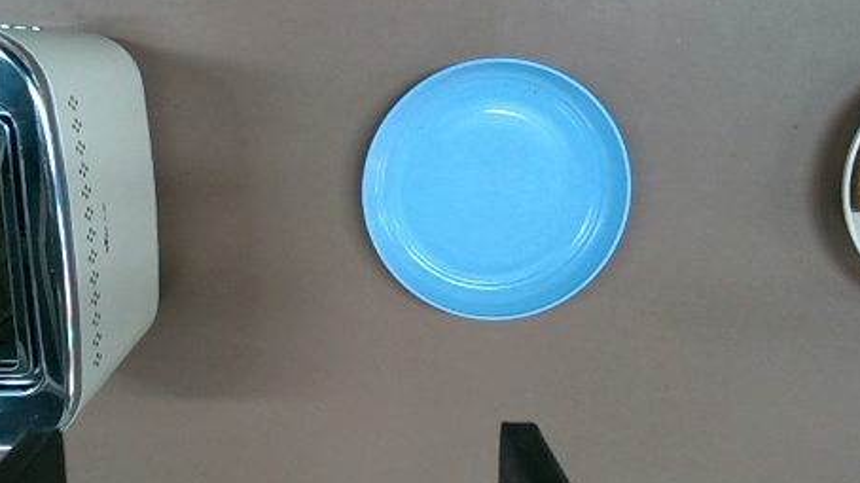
Prompt: Which of the gripper's sides, left or right, faces away from the toaster from the wrist camera's view?
Response: right

Prompt: If the gripper swept sideways toward the toaster, which of its sides, left or right, would the gripper reach first, as seen from the camera?
Response: right

